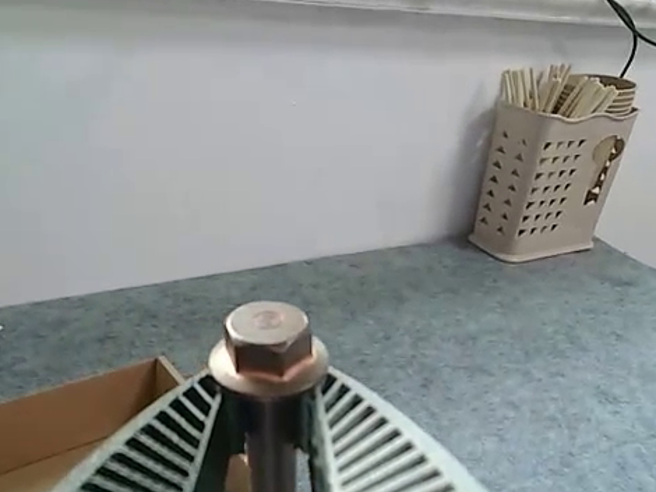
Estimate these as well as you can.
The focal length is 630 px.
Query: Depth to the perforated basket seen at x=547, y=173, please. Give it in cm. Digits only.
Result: 64
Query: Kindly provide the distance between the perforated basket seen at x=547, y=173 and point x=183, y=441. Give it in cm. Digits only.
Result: 60
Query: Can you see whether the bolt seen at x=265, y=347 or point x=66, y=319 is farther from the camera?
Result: point x=66, y=319
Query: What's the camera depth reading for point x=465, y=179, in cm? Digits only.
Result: 70
